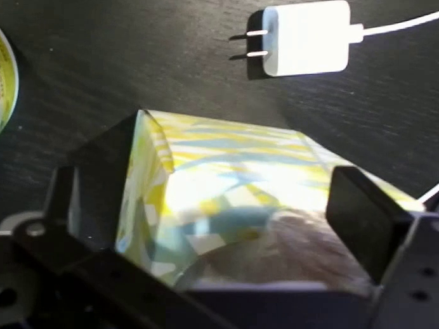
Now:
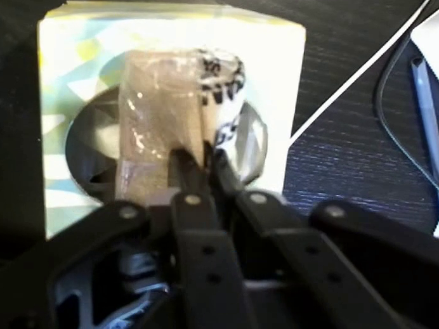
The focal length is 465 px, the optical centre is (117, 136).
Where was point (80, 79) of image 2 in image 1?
[199, 233]
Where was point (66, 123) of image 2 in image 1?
[175, 273]
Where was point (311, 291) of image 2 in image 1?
on the gripper
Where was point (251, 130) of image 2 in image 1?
hidden
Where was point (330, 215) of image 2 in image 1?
on the gripper
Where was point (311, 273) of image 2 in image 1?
on the gripper
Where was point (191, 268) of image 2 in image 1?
on the gripper
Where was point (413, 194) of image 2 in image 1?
out of view
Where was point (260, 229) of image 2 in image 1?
on the gripper
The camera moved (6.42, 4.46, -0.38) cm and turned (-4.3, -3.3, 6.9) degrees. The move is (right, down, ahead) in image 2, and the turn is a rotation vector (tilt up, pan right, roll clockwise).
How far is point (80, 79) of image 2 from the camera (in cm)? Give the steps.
Match in image 1: (199, 233)
Lens distortion: small
Without the rotation = (199, 233) rotated by (4.3, 3.3, -6.9) degrees = (235, 186)
Parallax in x = 235 - 80 = 155 px
Pixels from centre = 235 - 117 = 118 px
Depth = (focal length * move right - pixels from centre * move ahead) / parallax = (465 * 6.42 - 118 * (-0.38)) / 155 = (2985.3 - (-44.84)) / 155 = 3030.14 / 155 = 19.5 cm
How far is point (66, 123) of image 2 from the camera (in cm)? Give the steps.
Match in image 1: (175, 273)
Lens distortion: small
Without the rotation = (175, 273) rotated by (4.3, 3.3, -6.9) degrees = (215, 228)
Parallax in x = 215 - 66 = 149 px
Pixels from centre = 215 - 117 = 98 px
Depth = (focal length * move right - pixels from centre * move ahead) / parallax = (465 * 6.42 - 98 * (-0.38)) / 149 = (2985.3 - (-37.24)) / 149 = 3022.54 / 149 = 20.3 cm
